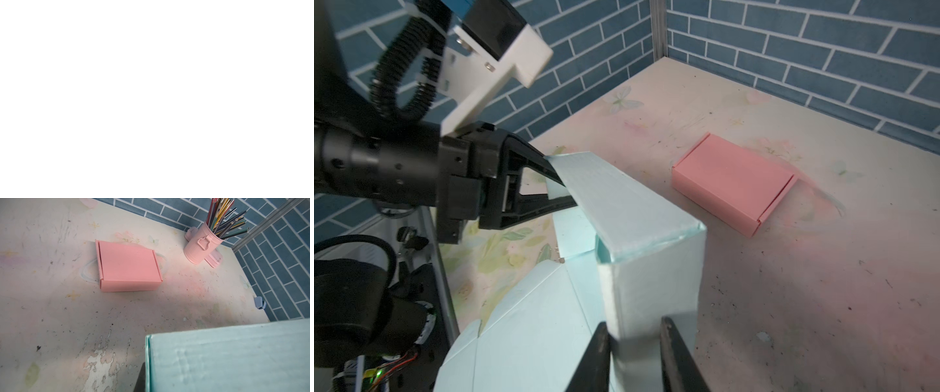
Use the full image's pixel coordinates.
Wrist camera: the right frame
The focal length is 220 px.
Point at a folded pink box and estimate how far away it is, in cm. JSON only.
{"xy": [733, 183], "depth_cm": 32.9}
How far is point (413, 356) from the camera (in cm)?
29.4
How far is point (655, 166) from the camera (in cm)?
42.9
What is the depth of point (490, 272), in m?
0.361
